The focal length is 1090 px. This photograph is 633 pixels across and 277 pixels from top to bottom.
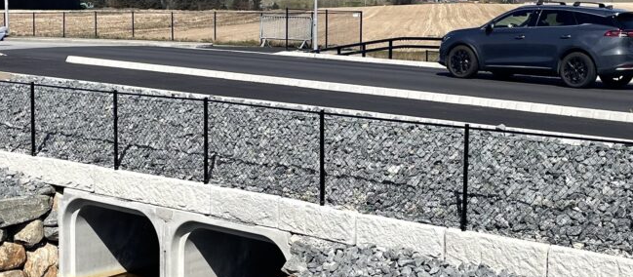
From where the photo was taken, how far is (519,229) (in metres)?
12.7

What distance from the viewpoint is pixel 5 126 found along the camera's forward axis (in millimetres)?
21508

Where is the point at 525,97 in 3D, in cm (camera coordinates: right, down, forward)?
(414, -82, 2155)

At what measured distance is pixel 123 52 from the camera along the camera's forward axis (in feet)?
118

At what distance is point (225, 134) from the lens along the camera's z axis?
17721 mm

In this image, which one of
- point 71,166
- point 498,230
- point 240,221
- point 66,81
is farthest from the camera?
point 66,81

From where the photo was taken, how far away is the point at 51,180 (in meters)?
19.4

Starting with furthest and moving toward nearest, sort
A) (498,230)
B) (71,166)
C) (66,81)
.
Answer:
1. (66,81)
2. (71,166)
3. (498,230)

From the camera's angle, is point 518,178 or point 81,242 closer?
point 518,178

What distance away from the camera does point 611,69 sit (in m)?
22.9

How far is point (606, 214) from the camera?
481 inches

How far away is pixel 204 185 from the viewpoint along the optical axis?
16.3 m

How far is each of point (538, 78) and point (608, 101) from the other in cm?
537

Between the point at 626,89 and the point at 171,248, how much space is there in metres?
11.5

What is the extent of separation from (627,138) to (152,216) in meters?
7.42

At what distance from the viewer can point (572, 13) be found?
23642mm

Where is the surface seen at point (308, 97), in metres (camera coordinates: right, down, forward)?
(-0.16, -0.82, 21.61)

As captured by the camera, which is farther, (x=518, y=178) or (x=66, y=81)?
(x=66, y=81)

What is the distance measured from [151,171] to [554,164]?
717 centimetres

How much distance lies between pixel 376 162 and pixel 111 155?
5.82 meters

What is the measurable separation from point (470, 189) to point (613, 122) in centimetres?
535

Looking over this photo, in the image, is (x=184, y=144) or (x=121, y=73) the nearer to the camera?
(x=184, y=144)

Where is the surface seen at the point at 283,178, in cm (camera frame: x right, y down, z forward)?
(-48, 58, 1587)
